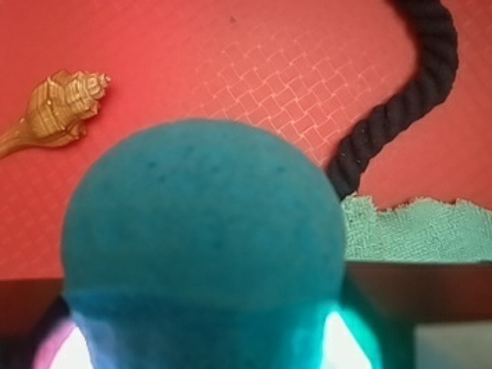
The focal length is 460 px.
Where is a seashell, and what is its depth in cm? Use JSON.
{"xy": [49, 114], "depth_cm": 22.0}
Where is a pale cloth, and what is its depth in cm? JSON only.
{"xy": [432, 229], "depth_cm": 22.4}
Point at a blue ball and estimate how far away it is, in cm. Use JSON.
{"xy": [203, 275], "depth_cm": 6.3}
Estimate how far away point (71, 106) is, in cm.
22.2
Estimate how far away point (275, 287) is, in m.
0.063
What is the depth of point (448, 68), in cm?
21.9
